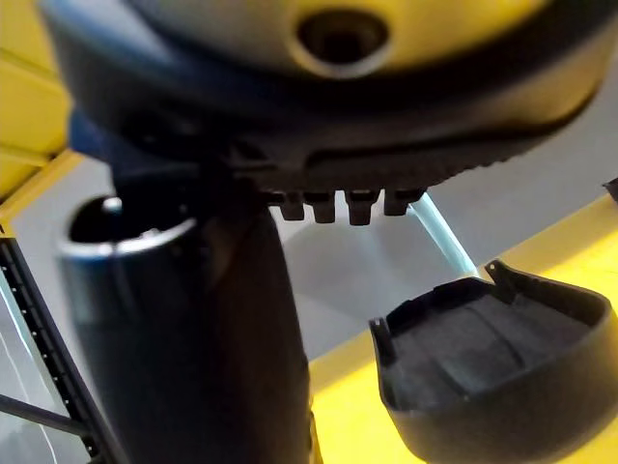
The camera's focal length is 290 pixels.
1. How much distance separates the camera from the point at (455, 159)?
0.052 meters
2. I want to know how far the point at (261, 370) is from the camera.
0.059 meters
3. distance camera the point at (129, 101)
0.048 meters
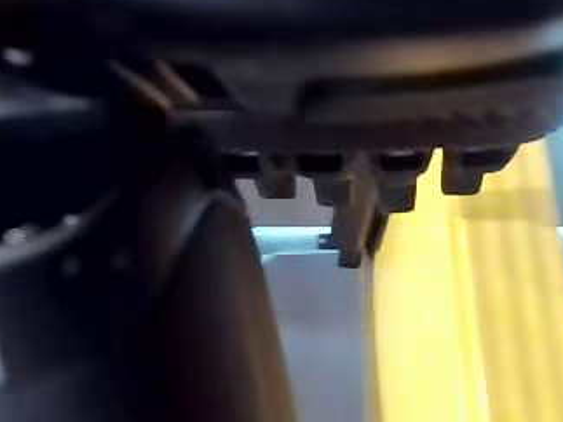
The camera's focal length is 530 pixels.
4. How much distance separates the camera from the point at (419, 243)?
0.155 meters
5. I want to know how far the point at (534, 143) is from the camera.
0.147 meters
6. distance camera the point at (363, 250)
0.199 meters
